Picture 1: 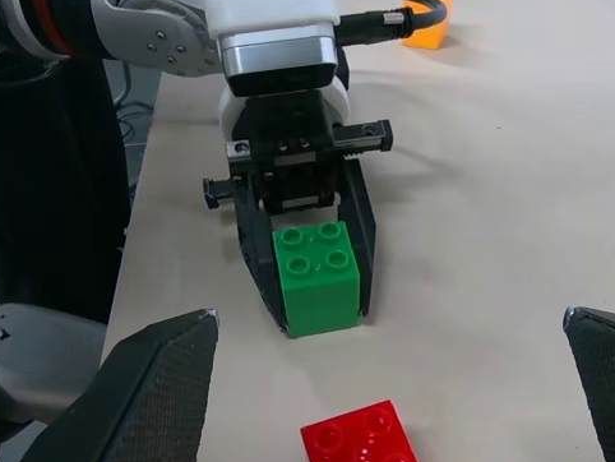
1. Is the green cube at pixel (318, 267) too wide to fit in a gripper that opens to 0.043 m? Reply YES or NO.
NO.
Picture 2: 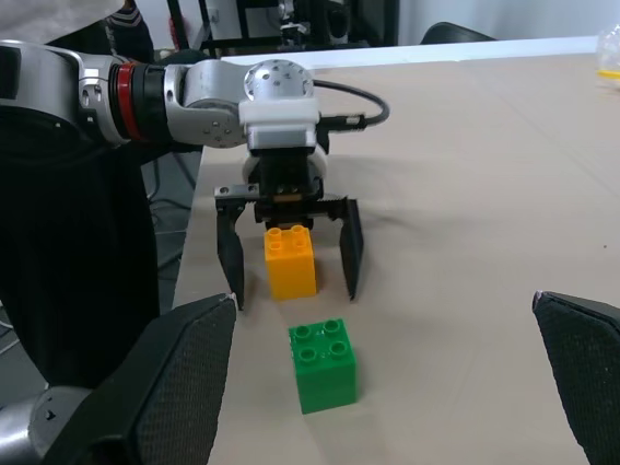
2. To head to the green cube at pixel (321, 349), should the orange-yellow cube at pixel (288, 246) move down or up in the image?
Down.
